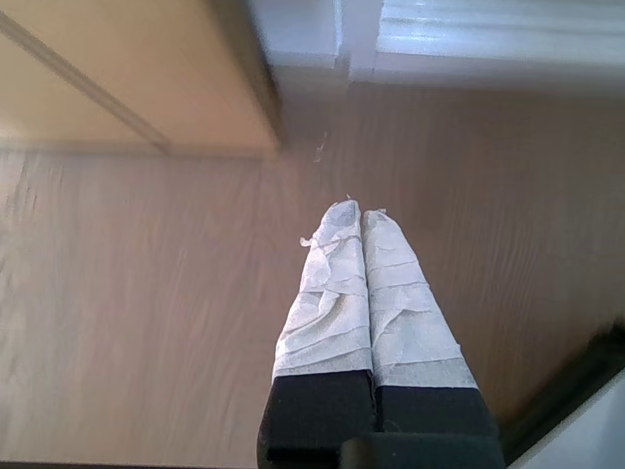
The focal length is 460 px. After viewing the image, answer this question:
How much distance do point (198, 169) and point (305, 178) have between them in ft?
0.506

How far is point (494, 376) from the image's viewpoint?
24.02 inches

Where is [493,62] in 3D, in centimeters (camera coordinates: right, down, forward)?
(24.0, -22.8, 61.1)

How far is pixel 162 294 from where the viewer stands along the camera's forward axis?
2.120ft

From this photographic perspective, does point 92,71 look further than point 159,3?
Yes

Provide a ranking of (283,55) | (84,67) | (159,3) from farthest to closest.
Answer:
(283,55) → (84,67) → (159,3)

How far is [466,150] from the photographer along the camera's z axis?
2.106 feet

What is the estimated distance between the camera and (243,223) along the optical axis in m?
0.650

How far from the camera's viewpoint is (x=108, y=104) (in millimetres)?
502

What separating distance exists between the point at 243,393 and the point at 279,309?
12.5 centimetres

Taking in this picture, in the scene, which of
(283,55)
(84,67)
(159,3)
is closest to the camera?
(159,3)

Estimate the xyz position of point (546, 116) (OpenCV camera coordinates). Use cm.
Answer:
(32.6, -16.4, 63.9)

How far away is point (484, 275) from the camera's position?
0.624 m

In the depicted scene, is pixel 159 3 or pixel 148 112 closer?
pixel 159 3

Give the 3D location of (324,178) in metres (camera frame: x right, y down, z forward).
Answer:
(0.016, -0.079, 0.650)

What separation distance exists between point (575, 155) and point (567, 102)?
7.5 cm

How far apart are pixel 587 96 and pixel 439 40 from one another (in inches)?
9.13

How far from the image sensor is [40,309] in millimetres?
658

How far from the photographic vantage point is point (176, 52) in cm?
37.6

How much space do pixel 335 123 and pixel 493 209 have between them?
25.0 cm

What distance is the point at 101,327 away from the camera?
25.51 inches

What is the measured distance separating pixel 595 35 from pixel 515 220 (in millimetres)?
251

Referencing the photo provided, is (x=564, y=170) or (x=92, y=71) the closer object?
(x=92, y=71)
